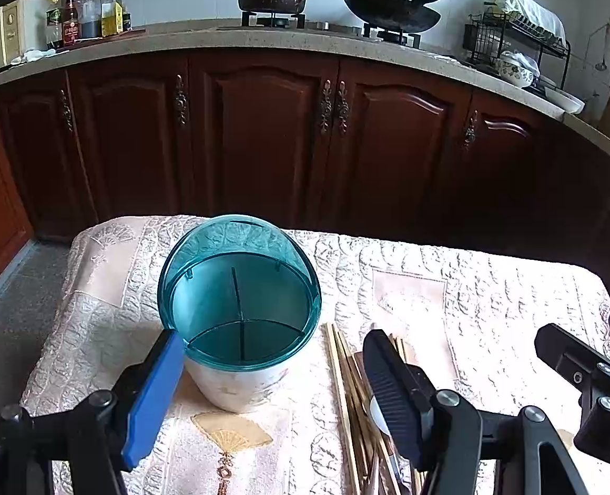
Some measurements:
point-to-point distance the spot at 494,308–the spot at 319,439 (mm) = 292
range to the spot at 113,24 (mm) = 839
the spot at 267,403 vs the spot at 492,249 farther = spot at 492,249
the spot at 336,451 compared to the spot at 120,274, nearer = spot at 336,451
estimated depth of the spot at 494,308 (mm) = 386
